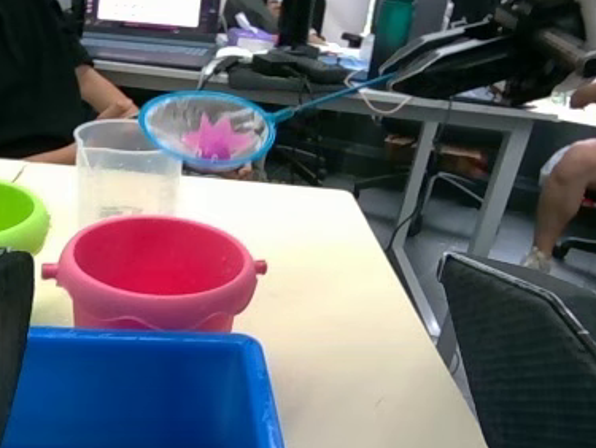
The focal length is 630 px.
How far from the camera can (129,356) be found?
0.954ft

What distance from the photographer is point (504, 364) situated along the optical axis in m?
0.083

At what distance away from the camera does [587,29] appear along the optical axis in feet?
1.163

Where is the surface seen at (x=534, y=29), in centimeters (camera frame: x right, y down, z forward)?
(12.8, -10.6, 35.8)

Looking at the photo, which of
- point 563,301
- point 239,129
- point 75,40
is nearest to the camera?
point 563,301

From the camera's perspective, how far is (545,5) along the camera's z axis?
352 mm

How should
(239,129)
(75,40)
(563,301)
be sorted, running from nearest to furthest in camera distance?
(563,301), (239,129), (75,40)

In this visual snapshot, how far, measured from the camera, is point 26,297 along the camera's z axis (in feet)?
0.300

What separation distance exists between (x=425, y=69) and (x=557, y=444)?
30.4 centimetres

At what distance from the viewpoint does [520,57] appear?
1.198ft

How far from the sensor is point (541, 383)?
0.075 metres

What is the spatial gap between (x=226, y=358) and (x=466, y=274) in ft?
0.723

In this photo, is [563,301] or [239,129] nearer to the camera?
[563,301]

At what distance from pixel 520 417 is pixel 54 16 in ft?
3.562

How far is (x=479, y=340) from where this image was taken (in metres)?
0.090

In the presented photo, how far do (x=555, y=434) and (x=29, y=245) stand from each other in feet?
1.118

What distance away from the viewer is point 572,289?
0.079m

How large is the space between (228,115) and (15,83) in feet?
2.109

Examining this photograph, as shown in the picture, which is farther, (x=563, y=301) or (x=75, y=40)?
(x=75, y=40)

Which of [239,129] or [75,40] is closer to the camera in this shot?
[239,129]

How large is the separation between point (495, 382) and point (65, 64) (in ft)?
3.376

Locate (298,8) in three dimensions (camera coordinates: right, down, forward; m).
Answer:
(-0.004, -0.472, 1.385)

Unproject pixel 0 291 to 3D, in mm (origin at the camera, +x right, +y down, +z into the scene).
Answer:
(-39, 9, 78)
